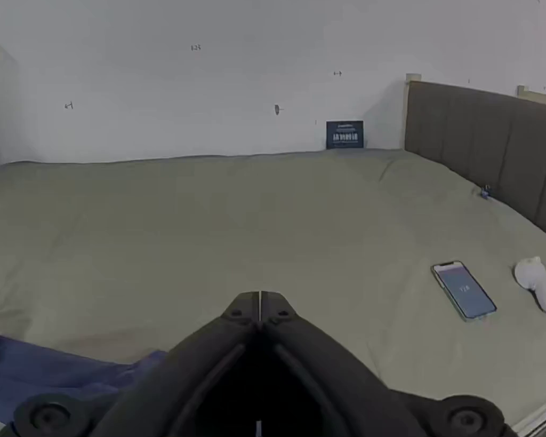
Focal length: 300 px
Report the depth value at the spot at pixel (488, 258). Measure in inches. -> 20.8 inches
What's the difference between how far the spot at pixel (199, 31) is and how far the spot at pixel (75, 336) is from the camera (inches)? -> 26.4 inches
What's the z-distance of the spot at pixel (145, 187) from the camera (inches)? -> 36.5 inches
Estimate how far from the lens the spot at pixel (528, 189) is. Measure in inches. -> 22.8 inches
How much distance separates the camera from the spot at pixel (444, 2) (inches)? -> 41.4 inches
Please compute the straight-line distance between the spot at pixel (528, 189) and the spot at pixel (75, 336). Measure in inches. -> 38.4 inches
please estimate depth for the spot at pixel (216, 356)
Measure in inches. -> 3.0 inches
